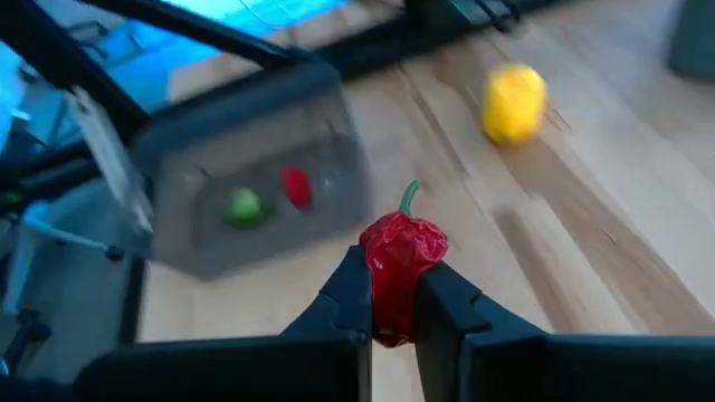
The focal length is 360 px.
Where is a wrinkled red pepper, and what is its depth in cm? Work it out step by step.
Position in the image: (399, 259)
Edges: (371, 269), (444, 256)
Size in the image = √((444 − 371)² + (269 − 256)²) = 74 px
Physical size ≈ 1.9 cm
Distance from the camera = focal length × physical size / size in the image = 360 × 1.9 / 74 = 9.2 cm
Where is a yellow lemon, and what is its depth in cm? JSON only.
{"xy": [514, 103], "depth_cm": 29.5}
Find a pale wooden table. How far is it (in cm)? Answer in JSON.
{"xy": [581, 246], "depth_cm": 26.0}
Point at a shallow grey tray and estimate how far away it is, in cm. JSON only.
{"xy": [241, 145], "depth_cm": 40.9}
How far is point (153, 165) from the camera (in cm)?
37.0
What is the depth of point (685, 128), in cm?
29.0
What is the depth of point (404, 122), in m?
0.371
